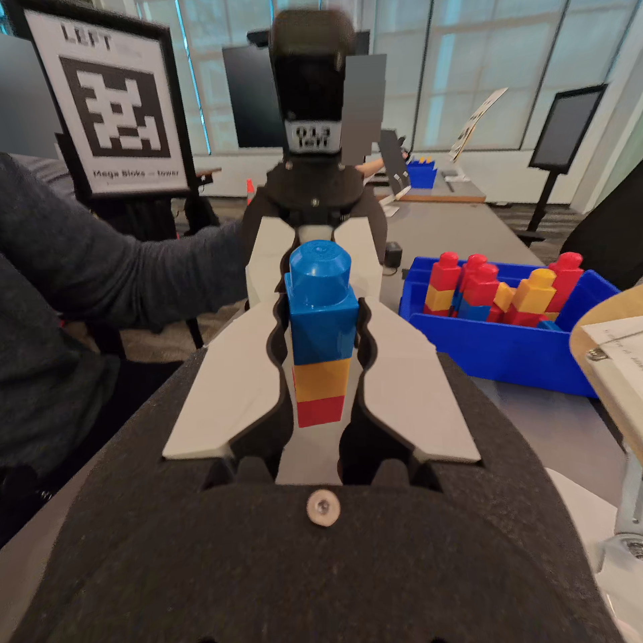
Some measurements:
Operator: How far away does the surface at x=540, y=82 sit from the point where this was shot?
[A] 502 cm
[B] 255 cm
[C] 182 cm
[D] 358 cm
Robot: D
Operator: How far away does the surface at x=157, y=228 sit from the point where this was shot?
[A] 106 cm
[B] 72 cm
[C] 232 cm
[D] 157 cm
Robot: B
Operator: How far away does the surface at x=35, y=30 sit from the point where this was shot?
[A] 30 cm
[B] 44 cm
Robot: B
Operator: How far away does the surface at x=465, y=31 sit from the point where this was shot?
[A] 352 cm
[B] 667 cm
Robot: A
Operator: How far away does the surface at x=88, y=382 sit from the point where this was shot?
[A] 77 cm
[B] 36 cm
[C] 356 cm
[D] 166 cm
Robot: B
